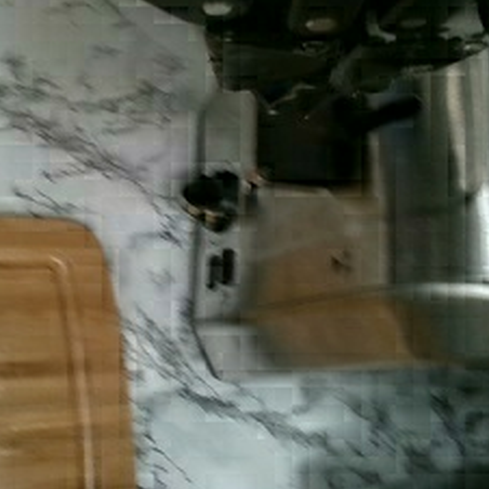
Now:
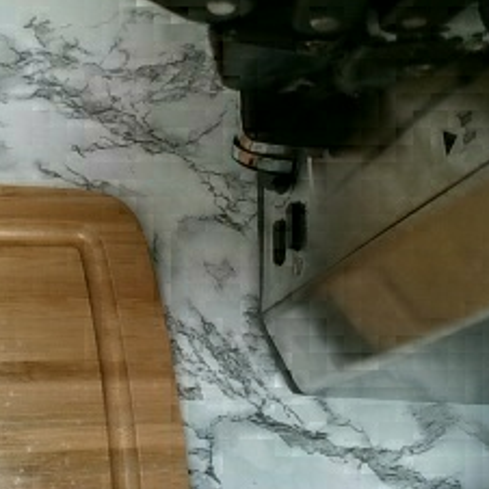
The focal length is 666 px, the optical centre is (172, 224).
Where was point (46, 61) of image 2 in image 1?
[20, 94]
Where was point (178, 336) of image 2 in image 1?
[126, 331]
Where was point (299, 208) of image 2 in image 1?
[230, 253]
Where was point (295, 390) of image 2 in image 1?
[215, 376]
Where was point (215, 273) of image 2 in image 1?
[157, 280]
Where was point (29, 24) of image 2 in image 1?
[5, 59]
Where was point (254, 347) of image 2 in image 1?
[184, 339]
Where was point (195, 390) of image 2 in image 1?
[138, 373]
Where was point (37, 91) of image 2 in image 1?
[13, 122]
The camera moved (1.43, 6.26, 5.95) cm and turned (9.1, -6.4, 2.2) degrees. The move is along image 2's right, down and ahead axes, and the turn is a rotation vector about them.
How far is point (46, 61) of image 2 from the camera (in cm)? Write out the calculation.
Match in image 1: (20, 94)
Lens distortion: small
Corrected for the turn = (20, 94) rotated by (-9.1, 6.4, -2.2) degrees = (96, 207)
Parallax in y = 207 - 61 = 146 px
Pixels from centre = 207 - 224 = -17 px
Depth = (focal length × move down - pixels from centre × move ahead) / parallax = (666 × 6.26 - (-17) × 5.95) / 146 = (4169.16 - (-101.15)) / 146 = 4270.31 / 146 = 29.2 cm
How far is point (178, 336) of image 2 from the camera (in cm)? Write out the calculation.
Match in image 1: (126, 331)
Lens distortion: small
Corrected for the turn = (126, 331) rotated by (-9.1, 6.4, -2.2) degrees = (207, 444)
Parallax in y = 444 - 336 = 108 px
Pixels from centre = 444 - 224 = 220 px
Depth = (focal length × move down - pixels from centre × move ahead) / parallax = (666 × 6.26 - 220 × 5.95) / 108 = (4169.16 - 1309) / 108 = 2860.16 / 108 = 26.5 cm
